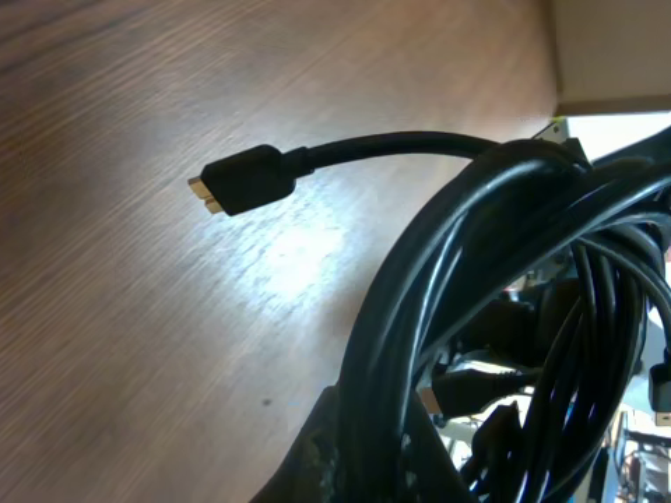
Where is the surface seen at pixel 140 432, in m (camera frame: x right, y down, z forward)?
(-0.096, 0.090, 0.233)

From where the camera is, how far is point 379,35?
354 millimetres

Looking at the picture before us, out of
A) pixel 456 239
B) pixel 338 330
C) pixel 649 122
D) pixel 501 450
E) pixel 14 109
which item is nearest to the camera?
pixel 456 239

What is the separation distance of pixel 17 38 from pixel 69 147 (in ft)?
0.139

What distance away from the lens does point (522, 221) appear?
0.095m

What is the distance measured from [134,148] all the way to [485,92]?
0.421 metres

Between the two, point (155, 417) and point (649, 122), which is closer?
point (155, 417)

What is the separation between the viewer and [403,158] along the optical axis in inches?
15.45

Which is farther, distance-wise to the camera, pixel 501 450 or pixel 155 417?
pixel 155 417

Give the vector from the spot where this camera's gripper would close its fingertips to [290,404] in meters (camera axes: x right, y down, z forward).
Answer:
(-0.038, 0.069, 0.215)

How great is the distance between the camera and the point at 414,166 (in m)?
0.408

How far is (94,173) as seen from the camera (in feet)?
0.686

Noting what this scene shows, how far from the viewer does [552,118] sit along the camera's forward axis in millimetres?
732

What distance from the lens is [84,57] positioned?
0.664 feet

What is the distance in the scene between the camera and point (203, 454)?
0.261m

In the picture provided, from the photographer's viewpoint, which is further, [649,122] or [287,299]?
[649,122]

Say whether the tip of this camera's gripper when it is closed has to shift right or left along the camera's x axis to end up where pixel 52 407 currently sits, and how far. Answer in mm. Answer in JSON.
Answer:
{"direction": "left", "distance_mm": 128}

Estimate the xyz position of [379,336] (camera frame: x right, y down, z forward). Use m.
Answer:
(0.008, 0.014, 0.077)

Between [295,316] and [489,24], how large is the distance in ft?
1.387

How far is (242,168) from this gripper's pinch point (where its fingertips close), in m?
0.086

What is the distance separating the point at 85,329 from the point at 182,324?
46mm

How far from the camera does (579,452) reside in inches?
5.54

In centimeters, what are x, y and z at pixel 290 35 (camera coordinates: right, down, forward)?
(-2.8, -13.5, 28.7)

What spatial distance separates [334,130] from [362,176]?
4.5 cm

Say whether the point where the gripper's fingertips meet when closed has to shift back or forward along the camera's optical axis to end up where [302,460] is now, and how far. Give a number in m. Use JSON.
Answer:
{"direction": "back", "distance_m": 0.030}

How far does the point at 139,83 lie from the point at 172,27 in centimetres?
3.5

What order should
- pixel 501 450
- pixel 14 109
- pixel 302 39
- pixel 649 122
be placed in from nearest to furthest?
pixel 501 450 < pixel 14 109 < pixel 302 39 < pixel 649 122
